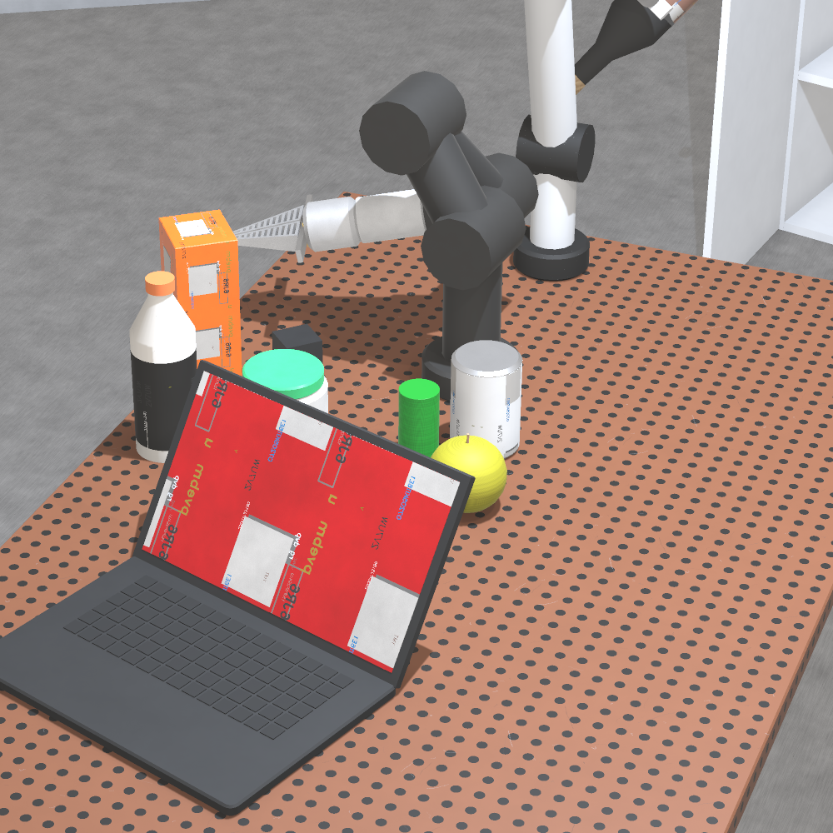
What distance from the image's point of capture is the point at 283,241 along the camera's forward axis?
276.2 centimetres

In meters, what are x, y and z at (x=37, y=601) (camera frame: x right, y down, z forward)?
(-0.364, 0.178, 2.371)

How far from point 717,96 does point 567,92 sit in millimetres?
1223

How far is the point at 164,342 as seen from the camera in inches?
98.99

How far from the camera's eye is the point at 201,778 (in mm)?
2128

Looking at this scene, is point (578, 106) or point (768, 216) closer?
point (768, 216)

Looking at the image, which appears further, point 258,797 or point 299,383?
point 299,383

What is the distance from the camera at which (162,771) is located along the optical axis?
2138 mm

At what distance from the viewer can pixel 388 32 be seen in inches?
205.12

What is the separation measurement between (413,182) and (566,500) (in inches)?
14.89

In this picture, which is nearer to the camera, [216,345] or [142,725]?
[142,725]

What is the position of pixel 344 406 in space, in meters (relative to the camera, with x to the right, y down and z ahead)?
(-0.078, -0.010, 2.688)

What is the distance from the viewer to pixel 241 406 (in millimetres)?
2367

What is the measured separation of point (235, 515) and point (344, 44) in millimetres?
2925

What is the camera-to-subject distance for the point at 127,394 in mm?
3916

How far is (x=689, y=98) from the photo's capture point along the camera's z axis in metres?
4.927

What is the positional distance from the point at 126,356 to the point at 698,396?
1524 millimetres

